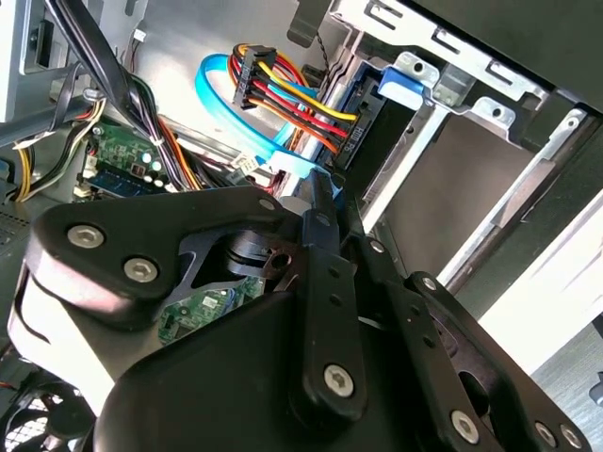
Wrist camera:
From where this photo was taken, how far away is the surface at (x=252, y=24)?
27.5cm.
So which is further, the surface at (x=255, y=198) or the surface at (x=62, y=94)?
The surface at (x=62, y=94).
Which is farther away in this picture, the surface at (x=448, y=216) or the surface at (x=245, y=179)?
The surface at (x=245, y=179).
